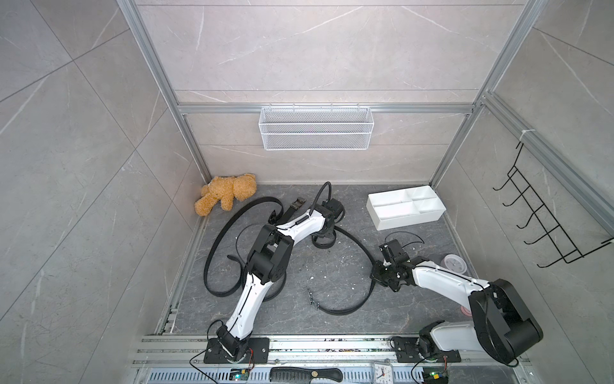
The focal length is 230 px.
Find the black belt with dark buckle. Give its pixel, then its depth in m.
(279, 218), 1.073 m
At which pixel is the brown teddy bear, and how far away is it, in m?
(240, 187), 1.081 m
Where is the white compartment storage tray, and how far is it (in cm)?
(391, 209), 108.0 cm
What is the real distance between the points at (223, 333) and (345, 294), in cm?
43.3
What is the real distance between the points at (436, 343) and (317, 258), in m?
0.485
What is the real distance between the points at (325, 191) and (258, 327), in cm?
68.2
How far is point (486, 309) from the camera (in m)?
0.434
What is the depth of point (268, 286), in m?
0.627
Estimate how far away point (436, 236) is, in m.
1.040
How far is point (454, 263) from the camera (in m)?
0.928
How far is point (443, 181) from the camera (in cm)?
122.9
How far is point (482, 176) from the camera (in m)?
0.944
